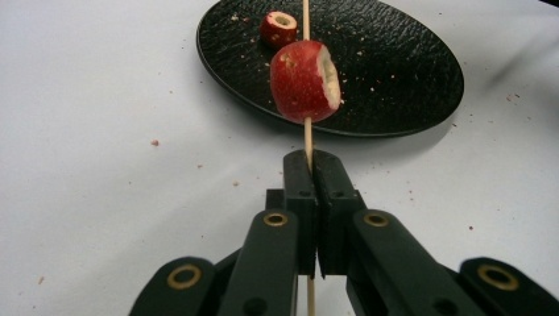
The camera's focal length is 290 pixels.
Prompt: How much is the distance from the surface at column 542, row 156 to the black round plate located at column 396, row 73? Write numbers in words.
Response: Five inches

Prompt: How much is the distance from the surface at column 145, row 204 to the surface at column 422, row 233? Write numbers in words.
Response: Six inches

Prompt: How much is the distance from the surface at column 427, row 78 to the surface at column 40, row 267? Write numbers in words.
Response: Eleven inches

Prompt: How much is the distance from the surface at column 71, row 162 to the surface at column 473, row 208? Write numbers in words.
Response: Nine inches

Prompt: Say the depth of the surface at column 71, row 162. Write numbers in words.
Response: Six inches

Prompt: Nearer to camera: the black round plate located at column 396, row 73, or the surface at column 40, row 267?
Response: The surface at column 40, row 267

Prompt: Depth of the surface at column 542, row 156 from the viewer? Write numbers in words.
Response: Eight inches

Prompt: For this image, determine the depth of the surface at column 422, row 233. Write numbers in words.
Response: Six inches

